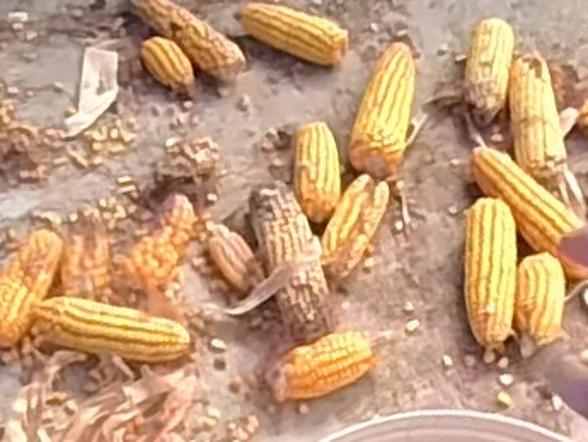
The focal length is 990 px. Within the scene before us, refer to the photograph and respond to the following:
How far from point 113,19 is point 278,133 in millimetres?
274

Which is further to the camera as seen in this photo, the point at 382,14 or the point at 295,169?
the point at 382,14

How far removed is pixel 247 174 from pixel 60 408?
305mm

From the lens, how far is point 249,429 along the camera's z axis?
81.7cm

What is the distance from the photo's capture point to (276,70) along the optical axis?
110.7cm

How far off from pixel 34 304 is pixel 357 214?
30.0cm

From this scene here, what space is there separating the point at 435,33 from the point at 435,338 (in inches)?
17.38

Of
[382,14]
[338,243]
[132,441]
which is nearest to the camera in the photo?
[132,441]

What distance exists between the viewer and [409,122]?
1.023m

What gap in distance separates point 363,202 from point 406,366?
168mm

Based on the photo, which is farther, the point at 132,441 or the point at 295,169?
the point at 295,169

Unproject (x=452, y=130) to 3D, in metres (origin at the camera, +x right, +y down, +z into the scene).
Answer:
(0.168, -0.096, 1.046)

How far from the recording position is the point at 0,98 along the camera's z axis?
1.067 metres

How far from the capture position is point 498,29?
108.6 centimetres

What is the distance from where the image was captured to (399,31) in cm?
116.6

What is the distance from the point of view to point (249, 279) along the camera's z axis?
2.914 feet

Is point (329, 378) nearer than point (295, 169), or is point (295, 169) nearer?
point (329, 378)

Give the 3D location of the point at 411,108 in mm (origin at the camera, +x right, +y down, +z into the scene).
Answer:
(125, -120, 1046)

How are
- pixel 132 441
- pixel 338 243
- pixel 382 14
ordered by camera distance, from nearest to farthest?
pixel 132 441 → pixel 338 243 → pixel 382 14

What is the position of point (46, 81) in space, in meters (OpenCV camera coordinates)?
(-0.273, -0.154, 1.092)

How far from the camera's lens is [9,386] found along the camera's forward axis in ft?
2.762

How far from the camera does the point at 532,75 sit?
103.4 cm

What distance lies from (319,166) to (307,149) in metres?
0.028
